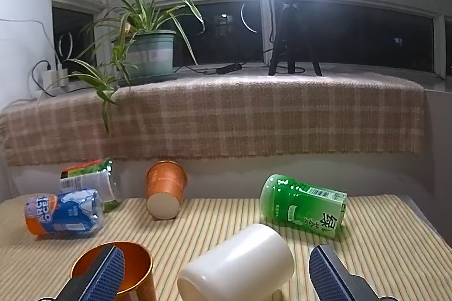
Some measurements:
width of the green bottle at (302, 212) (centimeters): 6.2
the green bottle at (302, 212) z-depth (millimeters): 360
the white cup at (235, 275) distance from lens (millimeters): 225
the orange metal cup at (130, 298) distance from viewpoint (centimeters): 19.1
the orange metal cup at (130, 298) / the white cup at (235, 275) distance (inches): 3.5
